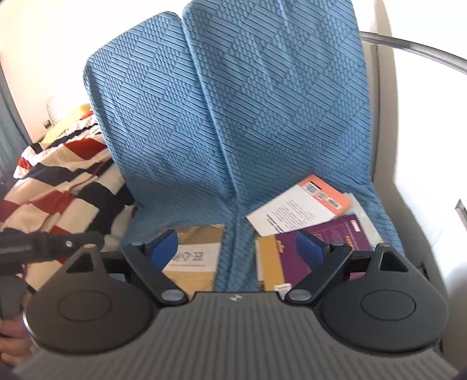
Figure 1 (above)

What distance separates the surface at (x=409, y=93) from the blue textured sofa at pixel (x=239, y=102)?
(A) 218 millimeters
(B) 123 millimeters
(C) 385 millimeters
(C) 385 millimeters
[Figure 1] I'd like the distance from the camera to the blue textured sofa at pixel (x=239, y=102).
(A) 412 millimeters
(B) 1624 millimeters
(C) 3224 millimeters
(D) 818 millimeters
(A) 412 millimeters
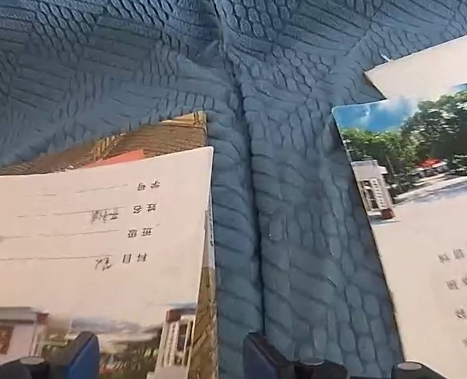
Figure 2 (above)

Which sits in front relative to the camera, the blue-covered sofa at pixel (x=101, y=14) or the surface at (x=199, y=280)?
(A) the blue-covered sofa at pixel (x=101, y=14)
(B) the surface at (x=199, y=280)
(B) the surface at (x=199, y=280)
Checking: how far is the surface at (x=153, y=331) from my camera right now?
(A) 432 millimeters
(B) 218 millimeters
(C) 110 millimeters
(B) 218 millimeters
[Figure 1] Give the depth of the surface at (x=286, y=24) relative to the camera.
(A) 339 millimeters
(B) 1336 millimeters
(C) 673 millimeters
(A) 339 millimeters
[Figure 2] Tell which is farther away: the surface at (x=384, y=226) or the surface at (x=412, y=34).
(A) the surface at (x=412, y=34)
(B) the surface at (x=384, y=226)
(A) the surface at (x=412, y=34)
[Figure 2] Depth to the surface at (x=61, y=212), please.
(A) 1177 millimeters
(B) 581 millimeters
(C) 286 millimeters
(C) 286 millimeters
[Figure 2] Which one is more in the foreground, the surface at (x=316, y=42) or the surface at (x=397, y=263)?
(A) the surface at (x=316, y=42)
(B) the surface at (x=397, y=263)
(B) the surface at (x=397, y=263)
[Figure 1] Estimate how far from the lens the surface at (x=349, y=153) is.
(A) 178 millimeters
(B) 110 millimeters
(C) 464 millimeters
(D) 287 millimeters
(C) 464 millimeters
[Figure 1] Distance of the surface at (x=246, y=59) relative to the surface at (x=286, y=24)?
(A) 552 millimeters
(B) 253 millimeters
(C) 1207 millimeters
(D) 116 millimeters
(D) 116 millimeters
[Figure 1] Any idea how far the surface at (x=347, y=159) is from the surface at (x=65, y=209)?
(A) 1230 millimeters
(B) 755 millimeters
(B) 755 millimeters
